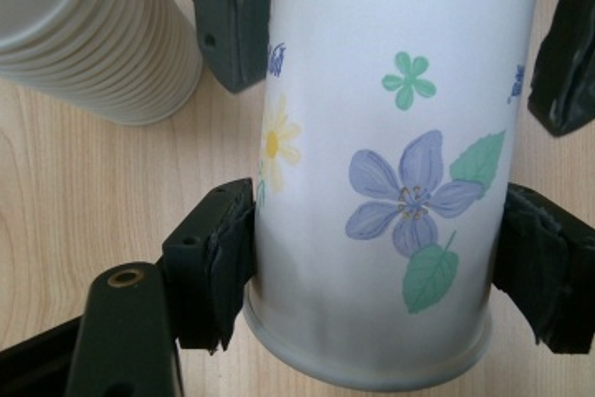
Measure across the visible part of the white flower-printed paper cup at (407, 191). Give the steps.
Real size ~ 5.2 cm
Endpoints: (260, 179), (502, 199)
Apparent size = sqrt((502 - 260)**2 + (199 - 179)**2) = 243 px
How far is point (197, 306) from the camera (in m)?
0.071
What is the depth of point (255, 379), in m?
0.195
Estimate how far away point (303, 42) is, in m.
0.065
